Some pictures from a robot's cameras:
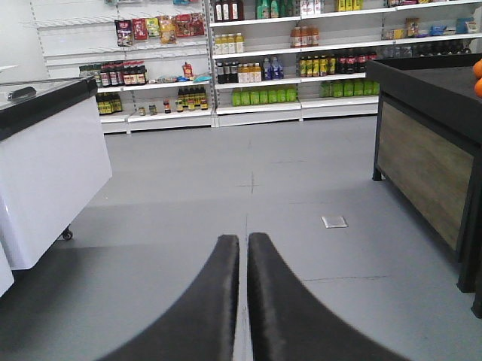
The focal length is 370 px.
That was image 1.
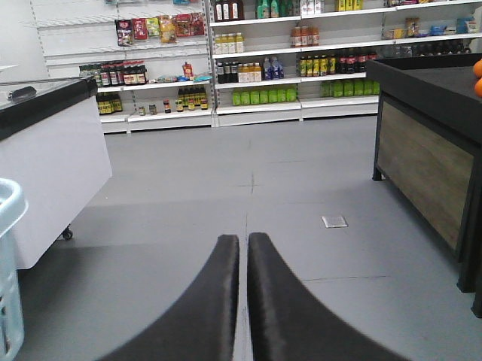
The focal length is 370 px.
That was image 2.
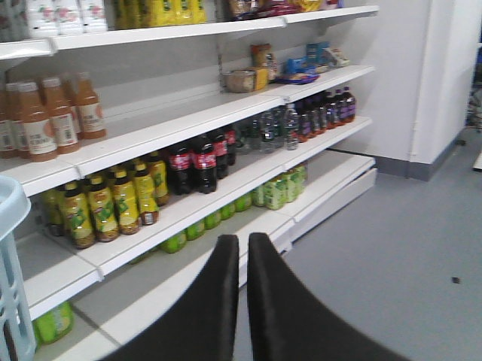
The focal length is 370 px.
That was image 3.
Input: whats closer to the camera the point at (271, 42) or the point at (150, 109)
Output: point at (150, 109)
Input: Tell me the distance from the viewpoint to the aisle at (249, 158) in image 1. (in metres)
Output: 3.00
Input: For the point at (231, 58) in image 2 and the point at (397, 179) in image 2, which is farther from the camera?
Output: point at (231, 58) in image 2
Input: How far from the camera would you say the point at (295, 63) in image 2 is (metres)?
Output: 4.05
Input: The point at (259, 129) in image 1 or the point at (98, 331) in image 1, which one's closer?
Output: point at (98, 331) in image 1
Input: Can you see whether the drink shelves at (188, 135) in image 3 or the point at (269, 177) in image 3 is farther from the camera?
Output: point at (269, 177) in image 3
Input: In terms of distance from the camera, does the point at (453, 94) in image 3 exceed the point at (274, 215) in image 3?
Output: yes
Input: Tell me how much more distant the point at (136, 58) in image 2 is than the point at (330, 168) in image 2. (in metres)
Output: 1.42
